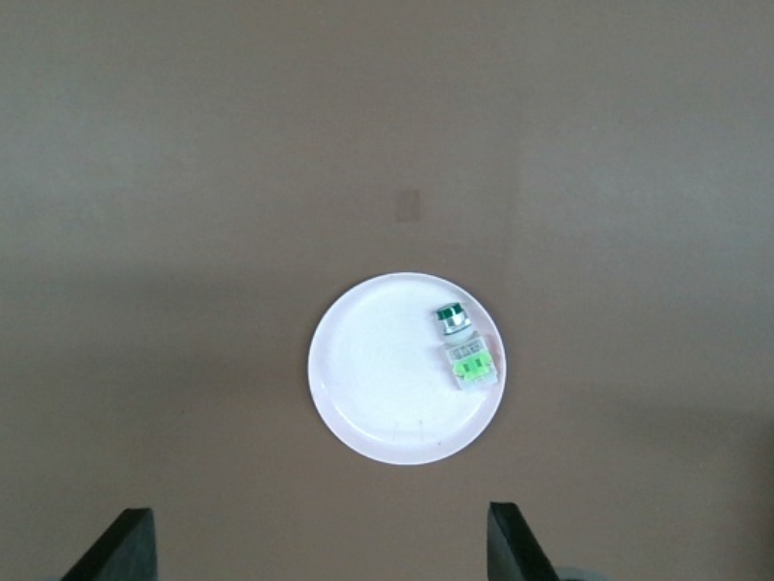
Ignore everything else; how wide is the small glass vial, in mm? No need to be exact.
38 mm
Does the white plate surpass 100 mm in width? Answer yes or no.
yes
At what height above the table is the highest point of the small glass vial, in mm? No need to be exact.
29 mm
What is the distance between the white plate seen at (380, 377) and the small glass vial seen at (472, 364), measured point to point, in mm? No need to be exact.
89 mm
